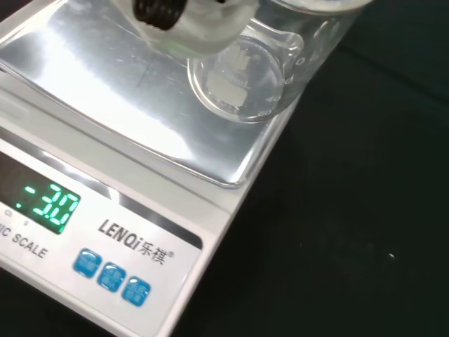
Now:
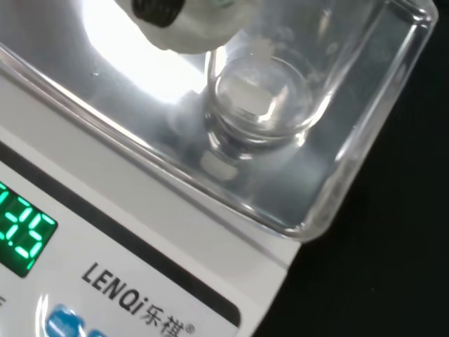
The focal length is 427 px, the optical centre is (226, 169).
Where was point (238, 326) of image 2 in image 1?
[201, 249]
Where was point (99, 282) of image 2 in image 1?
[110, 231]
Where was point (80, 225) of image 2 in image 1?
[95, 197]
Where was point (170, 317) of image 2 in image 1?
[158, 248]
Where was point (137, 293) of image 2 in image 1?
[135, 236]
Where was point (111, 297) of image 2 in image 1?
[118, 240]
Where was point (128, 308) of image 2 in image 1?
[130, 246]
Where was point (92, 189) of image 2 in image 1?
[101, 174]
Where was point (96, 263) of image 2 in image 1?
[107, 219]
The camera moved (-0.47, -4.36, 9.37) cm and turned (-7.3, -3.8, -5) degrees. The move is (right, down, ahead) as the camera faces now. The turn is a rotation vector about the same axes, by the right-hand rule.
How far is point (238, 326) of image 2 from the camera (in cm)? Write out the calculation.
Same point in image 1: (201, 249)
Lens distortion: small
Without the rotation = (201, 249) rotated by (7.3, 3.8, 5) degrees = (225, 192)
Shift in y = 192 - 326 = -134 px
Pixels from centre = 192 - 169 = 23 px
Depth = (focal length * move down - pixels from centre * move ahead) / shift = (427 * (-4.36) - 23 * 9.37) / (-134) = (-1861.72 - 215.51) / (-134) = -2077.23 / (-134) = 15.5 cm
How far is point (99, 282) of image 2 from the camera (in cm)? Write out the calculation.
Same point in image 1: (110, 231)
Lens distortion: small
Without the rotation = (110, 231) rotated by (7.3, 3.8, 5) degrees = (138, 167)
Shift in y = 167 - 282 = -115 px
Pixels from centre = 167 - 169 = -2 px
Depth = (focal length * move down - pixels from centre * move ahead) / shift = (427 * (-4.36) - (-2) * 9.37) / (-115) = (-1861.72 - (-18.74)) / (-115) = -1842.98 / (-115) = 16.0 cm
